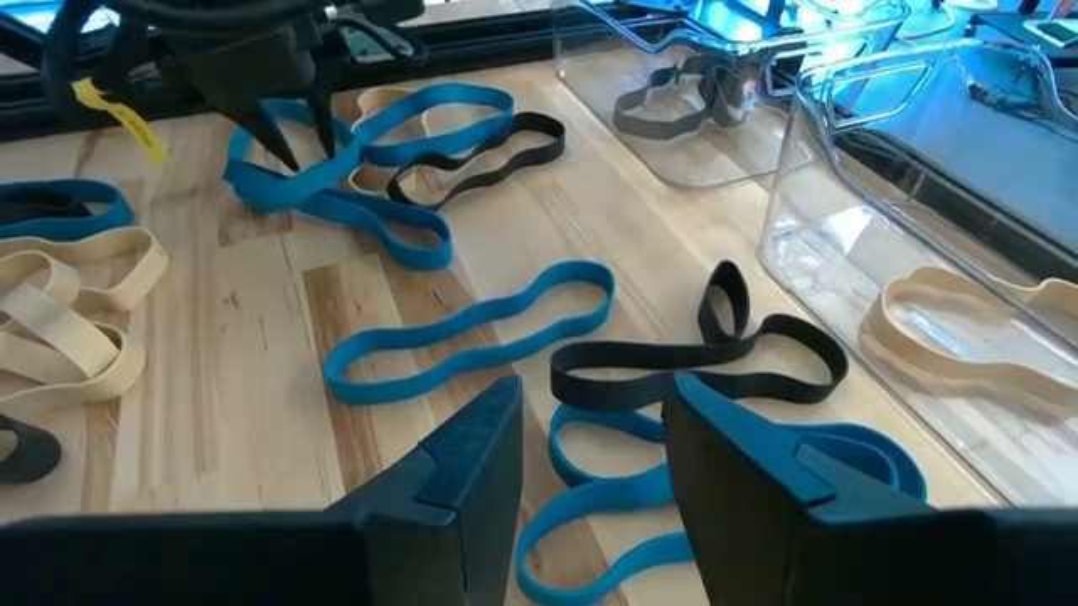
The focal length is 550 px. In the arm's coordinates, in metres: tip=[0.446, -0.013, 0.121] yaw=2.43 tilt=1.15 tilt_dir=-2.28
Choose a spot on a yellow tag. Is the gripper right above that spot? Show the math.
Yellow tag: at (88, 95)
Going straight down, the gripper lands at: (573, 603)
Error right in the image ≈ -0.225 m
Error up in the image ≈ 0.181 m
Image right, in the arm's axes = (cos(yaw), sin(yaw)) = (cos(2.43), sin(2.43)) = (-0.757, 0.653)
Image up, in the arm's axes = (-sin(yaw), cos(yaw)) = (-0.653, -0.757)
Move = error right · image right + error up · image up = -0.225 · (-0.757, 0.653) + 0.181 · (-0.653, -0.757) = (0.052, -0.284) m
New position = tip + move = (0.446, -0.013) + (0.052, -0.284) = (0.498, -0.297) m
Distance to move = √(0.052² + (-0.284)²) = 0.289 m
Lined up (within 0.02 m)? 0.289 ≥ 0.02, so no
